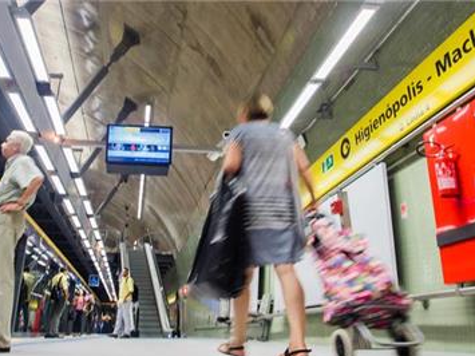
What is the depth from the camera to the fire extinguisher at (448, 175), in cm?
336.1
